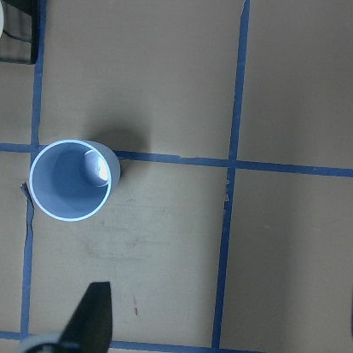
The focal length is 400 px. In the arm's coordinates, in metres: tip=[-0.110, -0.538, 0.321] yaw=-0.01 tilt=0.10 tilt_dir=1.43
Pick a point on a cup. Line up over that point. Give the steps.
Cup: pixel (73, 181)
Spot straight below the gripper: (207, 192)
Offset right in the picture ~ -0.158 m
Offset up in the picture ~ 0.019 m
Picture right, in the arm's axes = (cos(yaw), sin(yaw)) = (cos(-0.01), sin(-0.01)) = (1.000, -0.010)
Picture up, in the arm's axes = (-sin(yaw), cos(yaw)) = (0.010, 1.000)
Move = offset right * picture right + offset up * picture up = -0.158 * (1.000, -0.010) + 0.019 * (0.010, 1.000) = (-0.158, 0.021) m
Goal = tip + move = (-0.110, -0.538) + (-0.158, 0.021) = (-0.268, -0.517) m
Distance to move = sqrt((-0.158)**2 + 0.021**2) = 0.159 m
Lined up before moving (within 0.02 m)? 0.159 >= 0.02, so no
